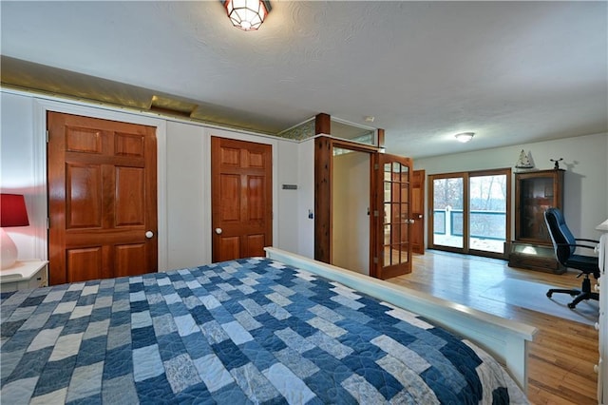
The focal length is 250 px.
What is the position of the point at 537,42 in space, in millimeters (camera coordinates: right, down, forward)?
(1680, -1153, 1800)

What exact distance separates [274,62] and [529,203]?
17.8ft

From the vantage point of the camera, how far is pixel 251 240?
332 centimetres

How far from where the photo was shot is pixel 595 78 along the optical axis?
2.32 m

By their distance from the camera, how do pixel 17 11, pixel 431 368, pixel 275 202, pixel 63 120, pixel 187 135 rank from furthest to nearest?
pixel 275 202, pixel 187 135, pixel 63 120, pixel 17 11, pixel 431 368

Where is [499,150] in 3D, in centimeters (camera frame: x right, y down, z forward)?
(409, -108, 523)

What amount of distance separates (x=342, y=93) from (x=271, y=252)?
1.83 metres

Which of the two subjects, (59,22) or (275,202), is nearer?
(59,22)

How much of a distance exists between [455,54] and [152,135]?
2.95 meters

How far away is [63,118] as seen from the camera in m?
2.29

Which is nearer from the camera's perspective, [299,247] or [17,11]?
[17,11]

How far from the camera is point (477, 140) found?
4.64 metres

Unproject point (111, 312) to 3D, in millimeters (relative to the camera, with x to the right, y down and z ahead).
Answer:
(-927, 529, 1204)

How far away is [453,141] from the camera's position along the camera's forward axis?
471 centimetres

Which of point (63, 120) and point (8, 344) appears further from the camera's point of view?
point (63, 120)

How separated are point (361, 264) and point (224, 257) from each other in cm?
220

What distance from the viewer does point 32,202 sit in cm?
216

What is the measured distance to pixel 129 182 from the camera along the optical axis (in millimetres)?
2586

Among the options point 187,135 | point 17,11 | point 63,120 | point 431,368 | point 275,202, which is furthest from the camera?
point 275,202

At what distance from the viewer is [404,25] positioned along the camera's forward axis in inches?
64.4

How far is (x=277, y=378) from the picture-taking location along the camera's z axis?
731 mm

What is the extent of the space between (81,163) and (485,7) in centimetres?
341

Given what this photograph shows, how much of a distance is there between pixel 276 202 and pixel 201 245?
1126mm
